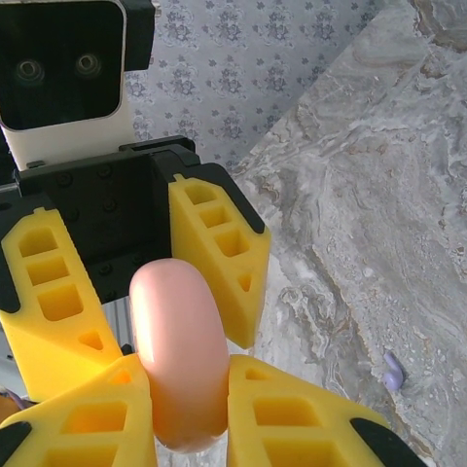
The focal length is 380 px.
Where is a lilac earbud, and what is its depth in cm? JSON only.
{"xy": [394, 377], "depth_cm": 32.1}
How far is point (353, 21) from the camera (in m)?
0.665
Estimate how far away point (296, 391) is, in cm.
7.2
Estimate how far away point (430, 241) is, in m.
0.366
